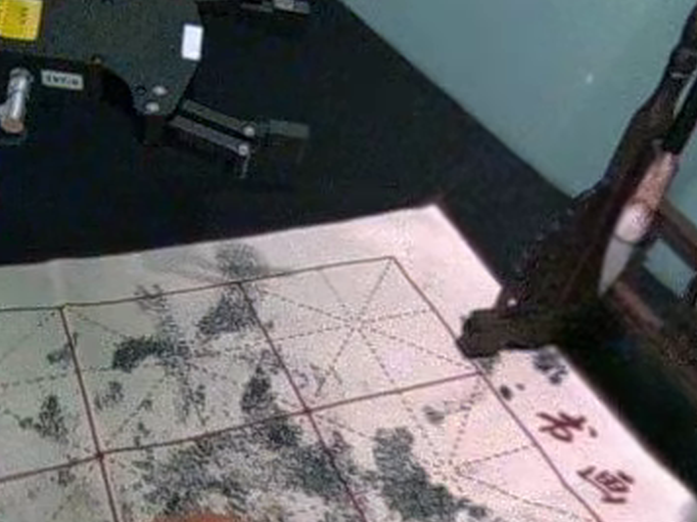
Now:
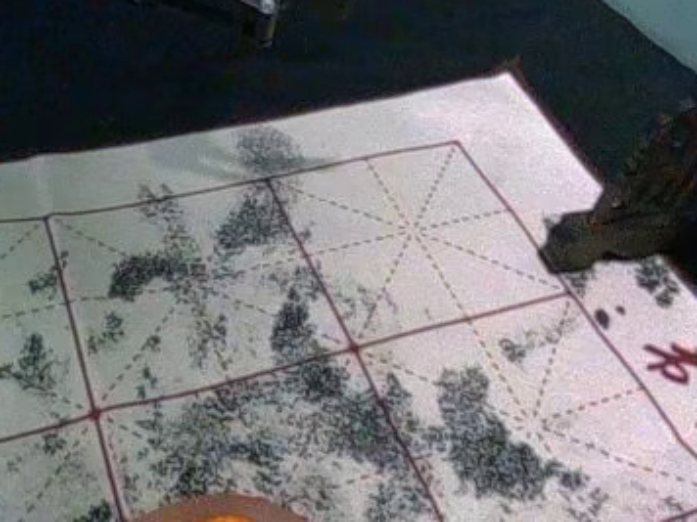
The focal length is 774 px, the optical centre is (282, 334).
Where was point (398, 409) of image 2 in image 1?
[341, 457]
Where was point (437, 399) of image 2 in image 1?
[372, 450]
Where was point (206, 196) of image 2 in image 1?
[190, 294]
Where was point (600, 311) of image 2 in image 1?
[503, 387]
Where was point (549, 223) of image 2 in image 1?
[463, 319]
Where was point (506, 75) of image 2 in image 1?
[432, 207]
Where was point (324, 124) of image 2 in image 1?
[285, 241]
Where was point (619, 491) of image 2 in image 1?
[514, 520]
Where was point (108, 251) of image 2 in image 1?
[111, 333]
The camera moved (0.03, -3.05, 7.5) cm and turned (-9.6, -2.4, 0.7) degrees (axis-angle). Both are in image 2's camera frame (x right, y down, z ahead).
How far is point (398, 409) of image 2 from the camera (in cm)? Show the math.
Same point in image 1: (341, 457)
Lens distortion: small
Corrected for the turn = (341, 457) rotated by (9.6, 2.4, -0.7) degrees = (374, 326)
Parallax in y = 326 − 409 = -83 px
Pixels from centre = 326 − 334 = -8 px
Depth = (focal length × move down − pixels from centre × move ahead) ÷ parallax = (774 × (-3.05) − (-8) × 7.5) ÷ (-83) = (-2360.7 − (-60)) ÷ (-83) = -2300.7 ÷ (-83) = 27.7 cm
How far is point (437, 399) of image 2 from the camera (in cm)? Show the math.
Same point in image 1: (372, 450)
Lens distortion: small
Corrected for the turn = (372, 450) rotated by (9.6, 2.4, -0.7) degrees = (405, 318)
Parallax in y = 318 − 399 = -81 px
Pixels from centre = 318 − 334 = -16 px
Depth = (focal length × move down − pixels from centre × move ahead) ÷ parallax = (774 × (-3.05) − (-16) × 7.5) ÷ (-81) = (-2360.7 − (-120)) ÷ (-81) = -2240.7 ÷ (-81) = 27.7 cm
